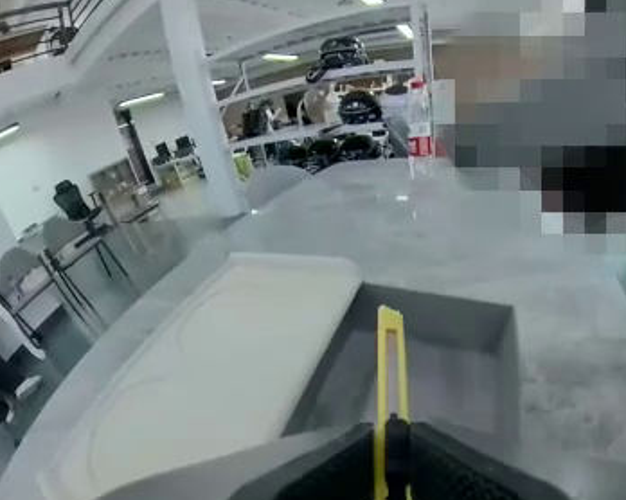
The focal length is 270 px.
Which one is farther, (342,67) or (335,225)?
(342,67)

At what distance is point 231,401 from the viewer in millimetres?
145

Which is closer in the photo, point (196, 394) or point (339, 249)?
point (196, 394)

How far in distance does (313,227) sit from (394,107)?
6.009ft

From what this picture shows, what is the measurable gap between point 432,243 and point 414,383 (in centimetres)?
23.7

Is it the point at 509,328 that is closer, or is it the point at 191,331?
the point at 509,328

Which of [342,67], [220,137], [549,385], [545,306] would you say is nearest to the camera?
[549,385]

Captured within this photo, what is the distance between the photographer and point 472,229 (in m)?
0.376

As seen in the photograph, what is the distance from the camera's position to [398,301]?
212mm

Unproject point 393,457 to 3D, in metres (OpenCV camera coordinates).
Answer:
(0.027, 0.080, 0.083)

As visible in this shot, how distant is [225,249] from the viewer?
528 mm

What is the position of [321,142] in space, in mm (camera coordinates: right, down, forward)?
(48, -982, 2498)

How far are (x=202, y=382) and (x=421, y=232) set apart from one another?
35.6cm

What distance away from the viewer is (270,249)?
48.0cm

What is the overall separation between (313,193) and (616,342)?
669 millimetres

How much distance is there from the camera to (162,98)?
477.5 centimetres

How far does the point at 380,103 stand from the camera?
199.9 centimetres

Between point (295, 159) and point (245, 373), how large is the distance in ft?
8.972

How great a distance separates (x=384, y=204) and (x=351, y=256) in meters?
0.202

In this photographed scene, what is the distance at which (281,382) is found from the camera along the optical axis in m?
0.149

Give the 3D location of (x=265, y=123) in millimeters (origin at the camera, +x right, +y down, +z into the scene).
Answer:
(-544, -1360, 2945)

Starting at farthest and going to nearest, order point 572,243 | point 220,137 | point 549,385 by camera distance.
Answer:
point 220,137
point 572,243
point 549,385

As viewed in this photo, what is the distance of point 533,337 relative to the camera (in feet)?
0.606
